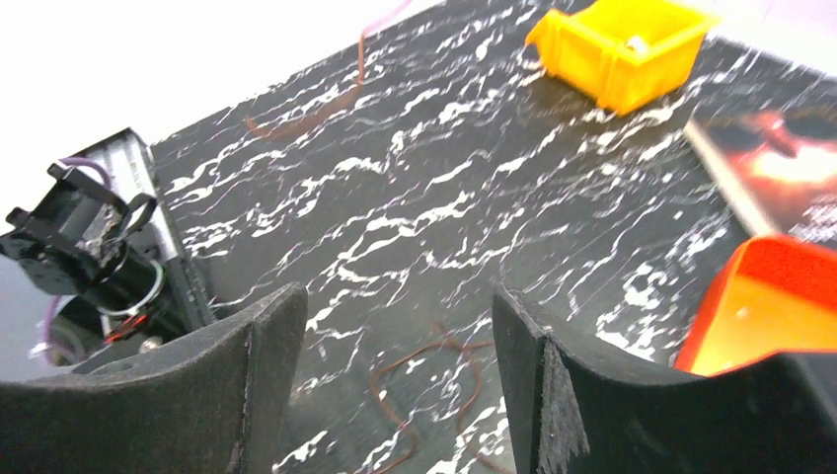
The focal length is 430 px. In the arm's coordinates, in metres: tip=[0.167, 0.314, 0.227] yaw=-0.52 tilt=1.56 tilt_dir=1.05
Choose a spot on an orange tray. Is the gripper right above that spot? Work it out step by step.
Orange tray: at (768, 306)
Going straight down, the gripper lands at: (457, 446)
Error right in the image ≈ 0.251 m
Error up in the image ≈ 0.086 m
Image right, in the arm's axes = (cos(yaw), sin(yaw)) = (cos(-0.52), sin(-0.52)) = (0.868, -0.497)
Image up, in the arm's axes = (-sin(yaw), cos(yaw)) = (0.497, 0.868)
Move = error right · image right + error up · image up = 0.251 · (0.868, -0.497) + 0.086 · (0.497, 0.868) = (0.261, -0.050) m
Target = tip + move = (0.167, 0.314) + (0.261, -0.050) = (0.428, 0.264) m
Distance to move = √(0.261² + (-0.050)²) = 0.266 m
Lined up (within 0.02 m)? 0.266 ≥ 0.02, so no
